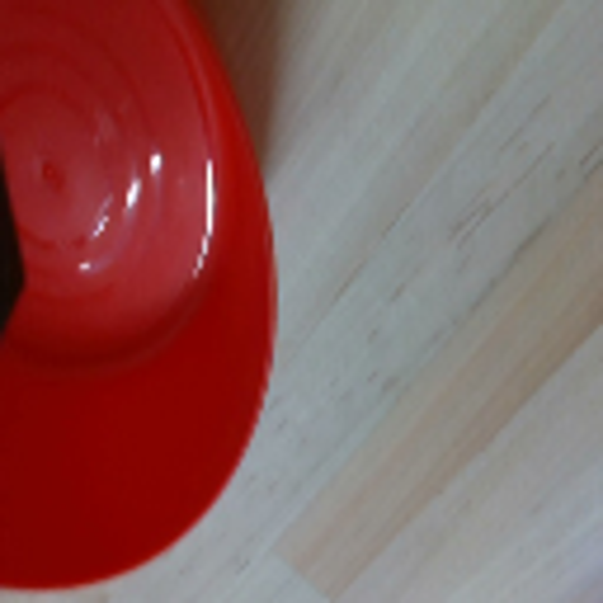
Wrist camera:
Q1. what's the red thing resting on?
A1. the red bowl is on a light wood-grain surface.

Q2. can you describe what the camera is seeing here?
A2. a shiny red bowl-like dish sits on a pale wood-grain surface, partly cut off by the left side of the photo. a small dark shape pokes in at the left edge, and the rest of the surface looks empty. the picture is a bit blurry.

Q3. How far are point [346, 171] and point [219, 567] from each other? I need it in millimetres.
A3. 118

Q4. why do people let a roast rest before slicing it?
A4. resting helps the meat hold on to its juices, so less runs out when you cut it.

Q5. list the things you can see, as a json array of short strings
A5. ["red bowl", "light wood-grain surface", "dark shape at the left edge"]

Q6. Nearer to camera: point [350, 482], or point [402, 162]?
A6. point [402, 162]

